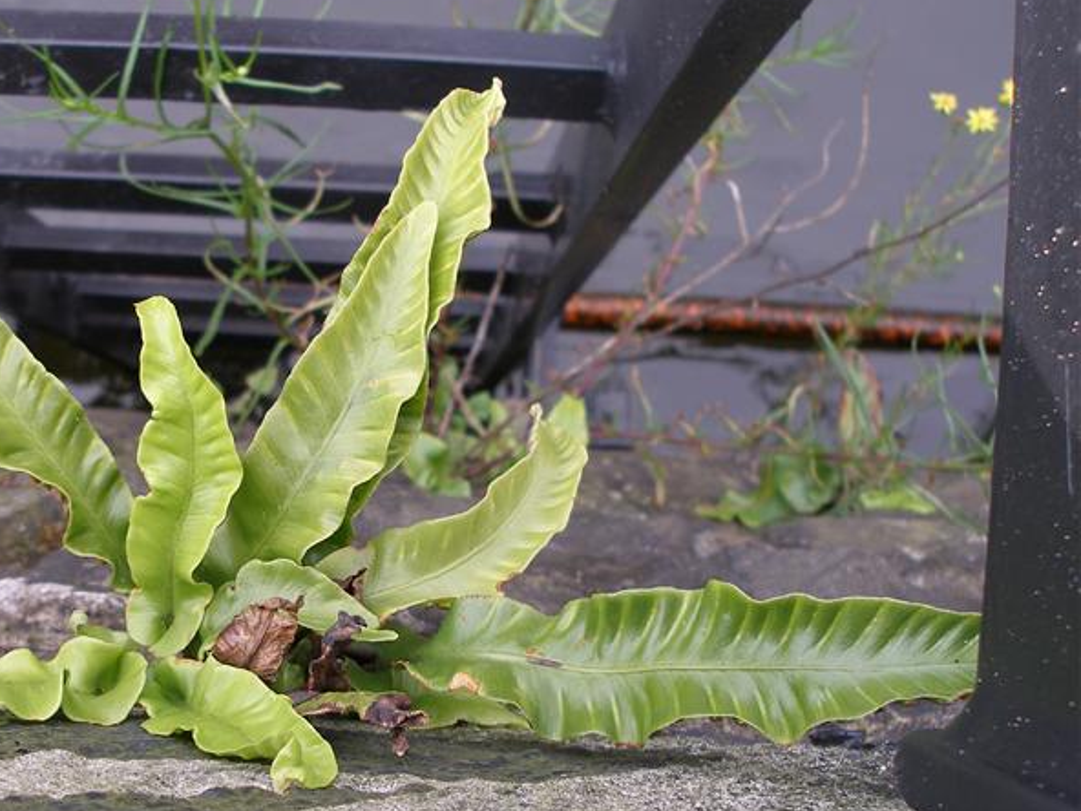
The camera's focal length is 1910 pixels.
[request] Find the distance between the green strap-shaped leaf at (x=696, y=658) and the camera. Answer in a sentence.
[reply] The z-distance from the camera to the green strap-shaped leaf at (x=696, y=658) is 58.9 cm.
[request] Please report the distance between the lens and the fern plant at (x=300, y=561). Answer in a sentence.
[reply] The fern plant at (x=300, y=561) lies at roughly 61.8 cm from the camera.
[request] Could you figure out which of the spot at (x=15, y=35) and the spot at (x=216, y=640) is farther away? Answer in a sentence.
[reply] Comparing how far the spot at (x=15, y=35) and the spot at (x=216, y=640) are from the camera, the farther is the spot at (x=15, y=35).
[request] What is the depth value of the spot at (x=833, y=636)? Answer in a sentence.
[reply] By my estimate, the spot at (x=833, y=636) is 58.9 cm from the camera.
[request] Would the spot at (x=490, y=554) be more than 30 cm from the camera in this shot? Return a boolean.
[reply] True
